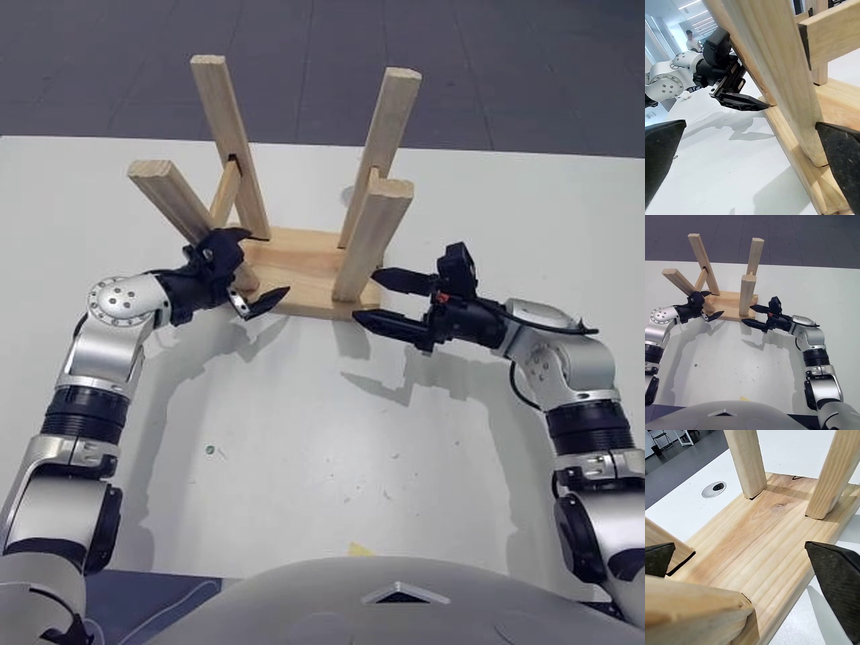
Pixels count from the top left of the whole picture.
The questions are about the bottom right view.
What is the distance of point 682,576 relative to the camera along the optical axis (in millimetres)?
170

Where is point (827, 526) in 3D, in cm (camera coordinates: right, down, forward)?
(8.3, -1.3, 15.3)

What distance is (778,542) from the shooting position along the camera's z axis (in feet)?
0.520

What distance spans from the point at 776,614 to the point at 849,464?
0.143 m

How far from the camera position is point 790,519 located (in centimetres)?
17.5

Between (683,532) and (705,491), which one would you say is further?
(705,491)

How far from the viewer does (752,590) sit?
131mm

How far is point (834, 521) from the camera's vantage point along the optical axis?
0.154 metres

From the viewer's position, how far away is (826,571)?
0.244 ft

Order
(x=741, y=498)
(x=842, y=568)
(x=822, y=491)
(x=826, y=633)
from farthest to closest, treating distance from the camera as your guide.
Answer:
(x=741, y=498), (x=822, y=491), (x=826, y=633), (x=842, y=568)

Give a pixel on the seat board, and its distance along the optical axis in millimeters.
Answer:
(759, 542), 167 millimeters

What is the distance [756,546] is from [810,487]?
121mm

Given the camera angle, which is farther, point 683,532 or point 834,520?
point 683,532

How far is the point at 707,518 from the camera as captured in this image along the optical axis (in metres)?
0.266

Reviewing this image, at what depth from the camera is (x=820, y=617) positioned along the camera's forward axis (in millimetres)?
113

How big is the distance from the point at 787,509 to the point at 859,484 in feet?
0.397

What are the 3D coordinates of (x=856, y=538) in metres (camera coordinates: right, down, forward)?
(0.113, 0.001, 0.151)

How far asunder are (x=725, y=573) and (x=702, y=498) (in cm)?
24.4
